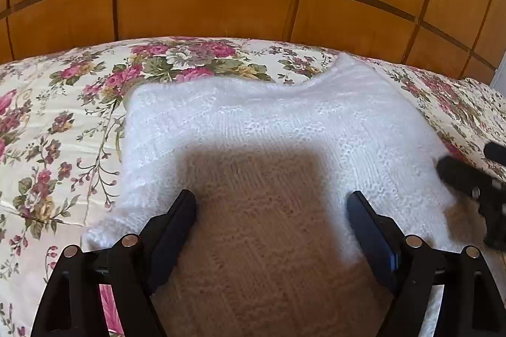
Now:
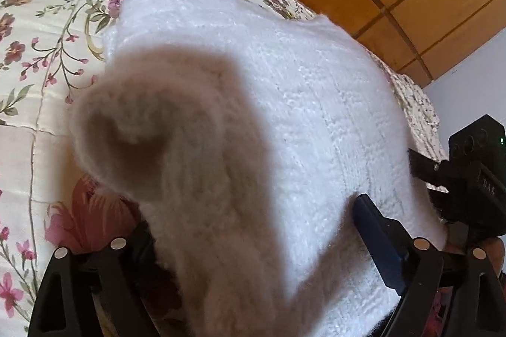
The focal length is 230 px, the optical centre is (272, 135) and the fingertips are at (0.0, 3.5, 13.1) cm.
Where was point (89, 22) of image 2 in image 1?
[119, 139]
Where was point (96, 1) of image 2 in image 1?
[122, 119]
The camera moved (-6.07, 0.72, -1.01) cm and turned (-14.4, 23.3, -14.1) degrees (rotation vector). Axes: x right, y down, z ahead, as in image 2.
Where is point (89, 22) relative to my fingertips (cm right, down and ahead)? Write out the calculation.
In image 1: (119, 139)
Lens distortion: too large to triangulate
Depth ~ 11.2 cm
Right of the camera ~ -13.3 cm
Down from the camera ~ -8.2 cm
Offset = (right, down, depth) - fingertips = (-13.3, -8.2, 11.2) - (0.0, 3.5, 13.1) = (-13.3, -11.7, -1.9) cm
If I closed now, would that point be between the fingertips? no
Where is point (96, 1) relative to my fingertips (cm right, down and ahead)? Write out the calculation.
In image 1: (122, 119)
Lens distortion: too large to triangulate
Depth ~ 12.0 cm
Right of the camera ~ -14.2 cm
Down from the camera ~ -10.8 cm
Offset = (right, down, depth) - fingertips = (-14.2, -10.8, 12.0) - (0.0, 3.5, 13.1) = (-14.2, -14.3, -1.1) cm
If I closed now, would that point be between the fingertips? no
